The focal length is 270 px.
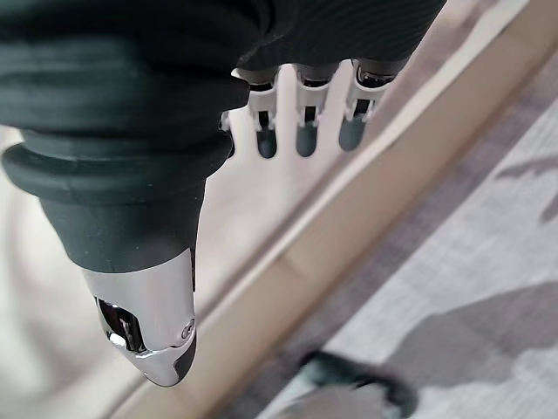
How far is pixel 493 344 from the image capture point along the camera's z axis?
0.47m

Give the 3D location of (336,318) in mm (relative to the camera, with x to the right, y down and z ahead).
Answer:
(142, 192, 559)

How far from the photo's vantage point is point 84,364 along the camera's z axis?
282 millimetres

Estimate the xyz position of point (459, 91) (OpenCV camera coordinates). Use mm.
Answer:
(253, -173, 363)

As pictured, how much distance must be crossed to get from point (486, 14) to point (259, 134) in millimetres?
429

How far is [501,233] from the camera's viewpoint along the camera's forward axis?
52.8 cm

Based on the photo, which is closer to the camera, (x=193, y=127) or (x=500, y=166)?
(x=193, y=127)

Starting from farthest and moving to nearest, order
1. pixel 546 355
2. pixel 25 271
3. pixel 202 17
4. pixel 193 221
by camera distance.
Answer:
pixel 546 355 → pixel 25 271 → pixel 193 221 → pixel 202 17

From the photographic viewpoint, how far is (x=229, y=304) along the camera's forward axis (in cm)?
35.4

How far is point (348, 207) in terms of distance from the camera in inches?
14.09

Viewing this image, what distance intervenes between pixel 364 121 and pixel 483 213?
1.770 feet

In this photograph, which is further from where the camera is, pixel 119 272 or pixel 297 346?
pixel 297 346

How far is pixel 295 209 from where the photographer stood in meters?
0.33

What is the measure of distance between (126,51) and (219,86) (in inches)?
0.82

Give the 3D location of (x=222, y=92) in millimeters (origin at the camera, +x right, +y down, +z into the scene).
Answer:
(-10, -28, 60)

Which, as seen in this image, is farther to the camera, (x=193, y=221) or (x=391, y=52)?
(x=391, y=52)

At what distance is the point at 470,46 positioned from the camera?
1.195 feet

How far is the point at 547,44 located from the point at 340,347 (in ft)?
1.88

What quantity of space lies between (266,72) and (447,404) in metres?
0.59

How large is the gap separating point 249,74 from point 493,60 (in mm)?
430

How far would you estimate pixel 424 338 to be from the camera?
1.661 ft

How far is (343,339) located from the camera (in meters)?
0.54

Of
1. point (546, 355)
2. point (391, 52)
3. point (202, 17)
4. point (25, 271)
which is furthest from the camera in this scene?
point (546, 355)
